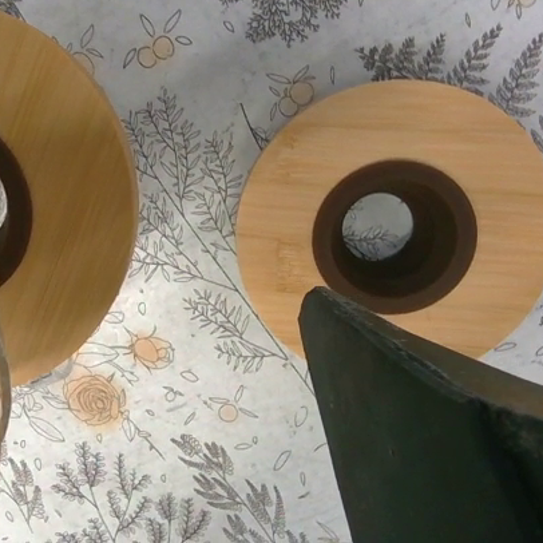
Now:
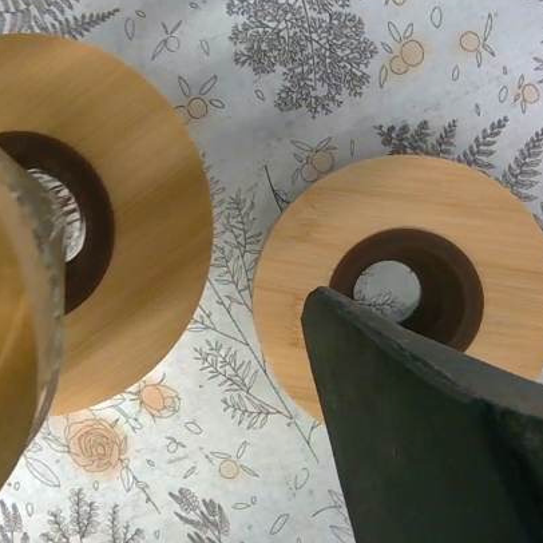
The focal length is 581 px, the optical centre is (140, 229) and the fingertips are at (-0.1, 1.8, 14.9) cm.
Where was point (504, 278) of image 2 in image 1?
[499, 204]
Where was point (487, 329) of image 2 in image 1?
[482, 258]
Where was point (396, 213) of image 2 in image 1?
[381, 144]
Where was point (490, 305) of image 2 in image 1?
[484, 233]
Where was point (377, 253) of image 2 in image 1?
[364, 187]
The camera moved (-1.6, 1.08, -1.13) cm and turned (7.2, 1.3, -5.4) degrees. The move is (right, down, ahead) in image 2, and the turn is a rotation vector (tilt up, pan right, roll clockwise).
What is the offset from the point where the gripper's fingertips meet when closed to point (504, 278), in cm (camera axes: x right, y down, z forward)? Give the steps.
Match in image 1: (499, 204)
Lens distortion: small
Corrected for the turn = (499, 204) rotated by (-7.2, -1.3, 5.4) degrees = (480, 310)
Disparity in y = 310 − 278 = 32 px
Pixels from centre = 310 − 229 = 81 px
Depth = (focal length × move down − pixels from centre × move ahead) ÷ disparity = (581 × 1.08 − 81 × (-1.13)) ÷ 32 = (627.48 − (-91.53)) ÷ 32 = 719.01 ÷ 32 = 22.5 cm
Right of the camera ≈ 14.3 cm
Down from the camera ≈ 1.9 cm
Offset = (right, down, depth) − fingertips = (14.3, 1.9, 22.5) − (-0.1, 1.8, 14.9) = (14.4, 0.1, 7.6) cm
Between the fingers? no
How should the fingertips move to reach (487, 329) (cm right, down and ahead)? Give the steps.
Match in image 1: (482, 258)
Lens distortion: small
Corrected for the turn = (482, 258) rotated by (-7.2, -1.3, 5.4) degrees = (463, 363)
Disparity in y = 363 − 329 = 34 px
Pixels from centre = 363 − 229 = 134 px
Depth = (focal length × move down − pixels from centre × move ahead) ÷ disparity = (581 × 1.08 − 134 × (-1.13)) ÷ 34 = (627.48 − (-151.42)) ÷ 34 = 778.9 ÷ 34 = 22.9 cm
Right of the camera ≈ 13.9 cm
Down from the camera ≈ 4.0 cm
Offset = (right, down, depth) − fingertips = (13.9, 4.0, 22.9) − (-0.1, 1.8, 14.9) = (14.0, 2.2, 8.0) cm
Between the fingers? no
